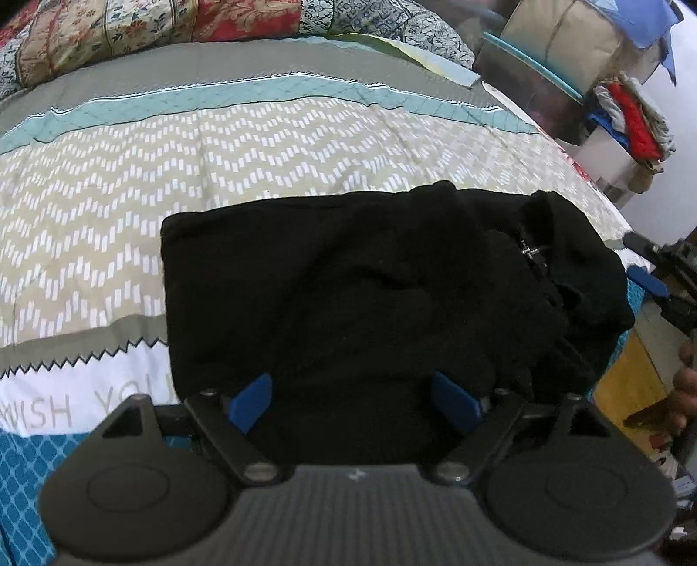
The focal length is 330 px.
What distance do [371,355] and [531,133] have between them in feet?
2.041

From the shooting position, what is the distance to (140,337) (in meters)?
0.156

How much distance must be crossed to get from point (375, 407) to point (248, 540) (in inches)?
4.20

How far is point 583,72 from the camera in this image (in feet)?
1.703

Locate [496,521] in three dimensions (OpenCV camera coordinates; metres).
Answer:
(0.024, 0.039, 0.043)

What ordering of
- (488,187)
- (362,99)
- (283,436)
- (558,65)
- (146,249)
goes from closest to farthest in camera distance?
(283,436) → (146,249) → (488,187) → (362,99) → (558,65)

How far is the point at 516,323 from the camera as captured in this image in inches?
6.20

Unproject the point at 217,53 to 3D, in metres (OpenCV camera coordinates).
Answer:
(-0.242, -0.426, 0.401)

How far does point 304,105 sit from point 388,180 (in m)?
0.165

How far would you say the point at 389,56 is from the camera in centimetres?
57.0

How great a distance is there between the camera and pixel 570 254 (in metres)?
0.179

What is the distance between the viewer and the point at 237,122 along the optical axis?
0.975ft

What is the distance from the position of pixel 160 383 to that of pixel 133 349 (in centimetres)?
2.8

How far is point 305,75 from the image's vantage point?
1.296ft

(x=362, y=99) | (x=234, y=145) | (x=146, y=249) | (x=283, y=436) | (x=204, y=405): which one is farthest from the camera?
(x=362, y=99)

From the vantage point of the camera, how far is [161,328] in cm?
16.3

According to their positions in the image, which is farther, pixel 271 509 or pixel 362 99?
pixel 362 99

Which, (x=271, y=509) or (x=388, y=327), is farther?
(x=388, y=327)

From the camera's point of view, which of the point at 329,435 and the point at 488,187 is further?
the point at 488,187

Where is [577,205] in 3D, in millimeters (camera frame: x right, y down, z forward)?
(354, -152, 419)

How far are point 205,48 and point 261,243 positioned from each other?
0.534m

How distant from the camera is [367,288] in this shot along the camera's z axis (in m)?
0.169

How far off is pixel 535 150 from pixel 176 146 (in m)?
0.564
